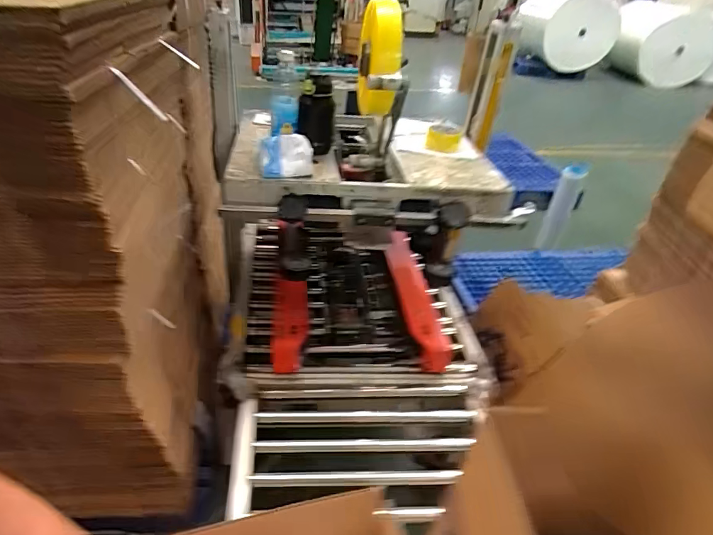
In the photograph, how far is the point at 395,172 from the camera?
45.74 inches

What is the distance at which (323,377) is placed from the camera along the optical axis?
1.137m

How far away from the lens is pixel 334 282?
5.145 ft

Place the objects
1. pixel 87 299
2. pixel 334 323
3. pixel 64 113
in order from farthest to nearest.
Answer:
pixel 334 323 > pixel 87 299 > pixel 64 113

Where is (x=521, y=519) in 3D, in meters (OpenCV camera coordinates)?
(0.200, 0.310, 0.566)

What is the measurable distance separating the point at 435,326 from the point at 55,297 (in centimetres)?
89.2

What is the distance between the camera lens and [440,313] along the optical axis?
56.58 inches

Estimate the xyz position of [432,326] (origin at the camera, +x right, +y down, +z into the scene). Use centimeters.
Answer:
(20.0, 15.9, 121.5)

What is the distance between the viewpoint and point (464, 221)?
3.450 ft

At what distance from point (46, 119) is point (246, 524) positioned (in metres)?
0.535

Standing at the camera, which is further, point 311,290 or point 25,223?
point 311,290

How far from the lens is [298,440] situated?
989mm

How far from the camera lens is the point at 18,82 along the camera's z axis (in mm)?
497

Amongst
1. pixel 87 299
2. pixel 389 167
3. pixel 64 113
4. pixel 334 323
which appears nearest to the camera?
pixel 64 113

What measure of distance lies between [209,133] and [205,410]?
836mm

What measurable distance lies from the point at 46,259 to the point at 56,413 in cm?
37.1

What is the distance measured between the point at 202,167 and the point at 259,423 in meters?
0.809

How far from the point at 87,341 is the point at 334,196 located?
1.967 feet

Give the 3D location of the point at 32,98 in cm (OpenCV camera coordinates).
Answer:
(-40.4, -21.2, 50.9)

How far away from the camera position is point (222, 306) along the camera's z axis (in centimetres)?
160.2

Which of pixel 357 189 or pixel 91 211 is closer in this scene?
pixel 91 211

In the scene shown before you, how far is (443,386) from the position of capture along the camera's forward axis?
116.0cm

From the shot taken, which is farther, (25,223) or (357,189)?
(357,189)
